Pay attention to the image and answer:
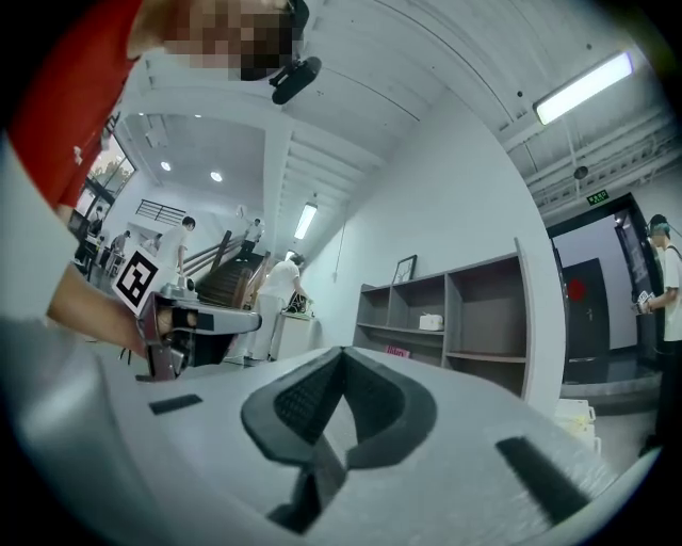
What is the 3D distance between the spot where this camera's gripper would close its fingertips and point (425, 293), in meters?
0.747

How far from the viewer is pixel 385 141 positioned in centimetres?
148.6

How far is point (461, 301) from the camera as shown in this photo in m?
0.530

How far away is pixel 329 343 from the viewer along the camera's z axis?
1682 mm

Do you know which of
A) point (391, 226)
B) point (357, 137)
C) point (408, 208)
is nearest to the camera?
point (408, 208)

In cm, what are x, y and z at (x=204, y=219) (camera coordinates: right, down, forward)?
(-376.1, -134.7, 344.2)

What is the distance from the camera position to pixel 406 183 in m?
1.151

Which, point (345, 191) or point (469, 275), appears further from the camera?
point (345, 191)

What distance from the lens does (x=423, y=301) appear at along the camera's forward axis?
72.8 centimetres

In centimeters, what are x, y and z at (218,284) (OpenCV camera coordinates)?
(-327.2, 40.2, 361.0)

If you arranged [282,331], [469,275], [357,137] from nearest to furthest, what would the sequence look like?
[469,275] < [357,137] < [282,331]

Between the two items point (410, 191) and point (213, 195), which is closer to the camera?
point (410, 191)

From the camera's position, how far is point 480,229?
0.544 meters

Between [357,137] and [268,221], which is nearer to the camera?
[357,137]

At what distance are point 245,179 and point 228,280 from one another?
2.652 m

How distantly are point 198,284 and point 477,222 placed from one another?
5.201m

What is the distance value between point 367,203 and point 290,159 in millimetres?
1293

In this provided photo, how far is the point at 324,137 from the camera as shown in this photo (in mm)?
1428

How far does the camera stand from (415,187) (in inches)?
41.13

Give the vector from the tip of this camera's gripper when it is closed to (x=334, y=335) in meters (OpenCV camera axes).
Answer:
(-0.093, 0.668, 1.559)

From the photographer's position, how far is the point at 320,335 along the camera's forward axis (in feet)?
6.802

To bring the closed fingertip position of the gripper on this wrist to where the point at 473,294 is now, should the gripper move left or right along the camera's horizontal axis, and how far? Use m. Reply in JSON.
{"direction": "right", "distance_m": 0.504}

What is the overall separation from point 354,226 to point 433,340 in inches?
65.80

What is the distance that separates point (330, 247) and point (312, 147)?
1583 millimetres

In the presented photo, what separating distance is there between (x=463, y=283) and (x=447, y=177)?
25.20 inches

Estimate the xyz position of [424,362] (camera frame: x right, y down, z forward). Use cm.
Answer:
(36.5, 41.8, 61.8)

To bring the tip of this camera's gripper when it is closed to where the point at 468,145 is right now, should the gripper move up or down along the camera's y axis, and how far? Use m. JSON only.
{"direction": "up", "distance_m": 0.746}
